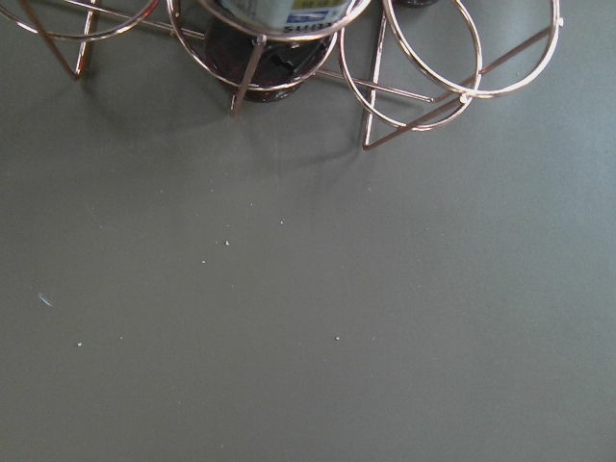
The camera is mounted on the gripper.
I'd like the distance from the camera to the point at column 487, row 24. Around 34 centimetres.
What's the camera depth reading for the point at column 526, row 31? 35 centimetres from the camera.
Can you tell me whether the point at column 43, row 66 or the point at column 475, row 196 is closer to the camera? The closer one is the point at column 43, row 66.
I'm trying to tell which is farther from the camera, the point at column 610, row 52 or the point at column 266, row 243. The point at column 610, row 52, by depth.
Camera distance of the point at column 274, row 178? Around 29 centimetres.
